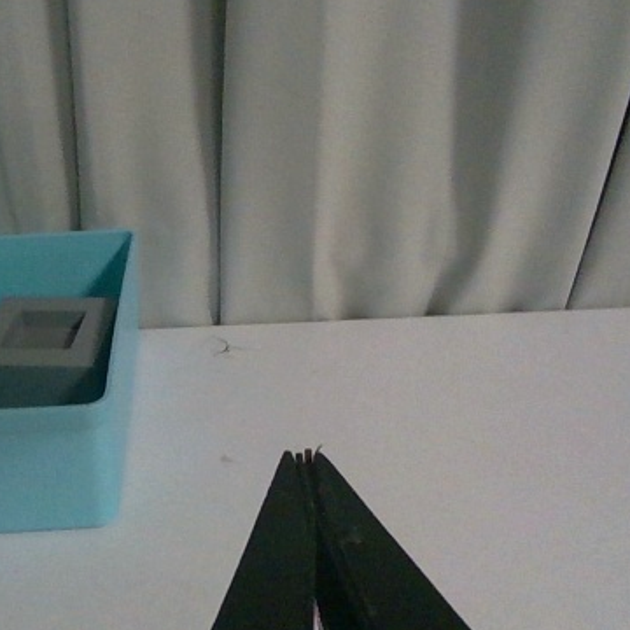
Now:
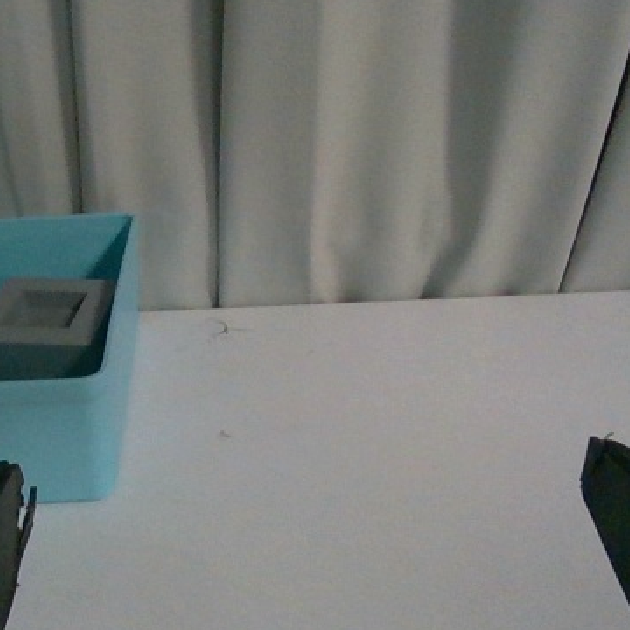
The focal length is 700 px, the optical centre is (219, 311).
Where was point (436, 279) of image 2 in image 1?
[441, 295]
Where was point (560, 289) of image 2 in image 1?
[567, 306]
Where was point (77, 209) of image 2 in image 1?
[76, 225]
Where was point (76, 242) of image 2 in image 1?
[75, 259]
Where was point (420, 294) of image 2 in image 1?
[425, 311]
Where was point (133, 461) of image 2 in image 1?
[135, 486]
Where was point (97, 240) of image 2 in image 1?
[96, 257]
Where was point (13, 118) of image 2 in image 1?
[10, 133]
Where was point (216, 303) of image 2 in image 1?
[217, 320]
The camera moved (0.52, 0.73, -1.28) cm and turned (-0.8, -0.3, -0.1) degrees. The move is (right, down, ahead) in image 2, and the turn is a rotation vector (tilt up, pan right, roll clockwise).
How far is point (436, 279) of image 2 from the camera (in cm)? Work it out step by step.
In image 1: (441, 295)
Lens distortion: small
Corrected for the turn = (441, 295) rotated by (0.8, 0.3, 0.1) degrees = (445, 286)
Disparity in x = 445 - 436 = 9 px, too small to triangulate
Estimated depth: about 64.9 cm
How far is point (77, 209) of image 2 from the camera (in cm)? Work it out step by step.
In image 1: (76, 225)
Lens distortion: small
Corrected for the turn = (76, 225) rotated by (0.8, 0.3, 0.1) degrees = (80, 215)
Disparity in y = 215 - 209 = 6 px, too small to triangulate
Estimated depth: about 58.8 cm
